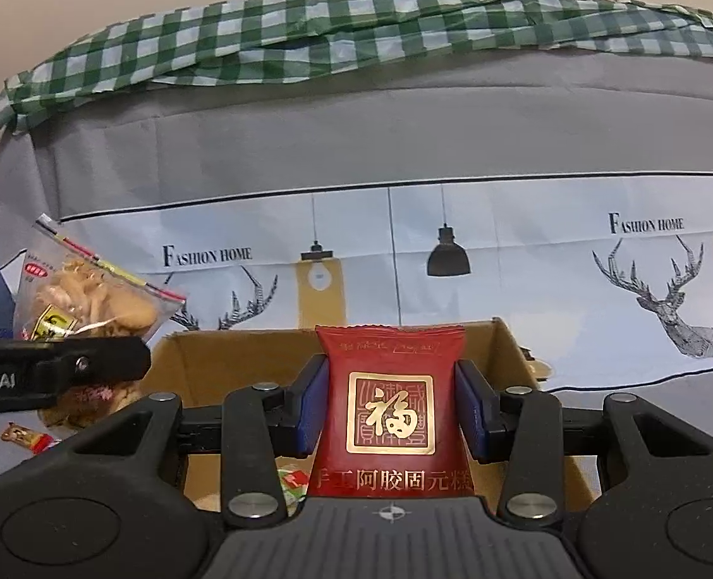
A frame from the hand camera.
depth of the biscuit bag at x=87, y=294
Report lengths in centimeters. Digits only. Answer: 18.2
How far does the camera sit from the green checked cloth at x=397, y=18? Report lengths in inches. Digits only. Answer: 21.8
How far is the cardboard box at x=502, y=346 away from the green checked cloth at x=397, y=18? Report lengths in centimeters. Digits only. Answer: 45.9
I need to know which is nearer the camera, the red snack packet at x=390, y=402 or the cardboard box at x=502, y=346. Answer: red snack packet
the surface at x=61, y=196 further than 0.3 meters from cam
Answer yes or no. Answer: yes
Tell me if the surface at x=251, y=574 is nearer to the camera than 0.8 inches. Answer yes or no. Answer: no
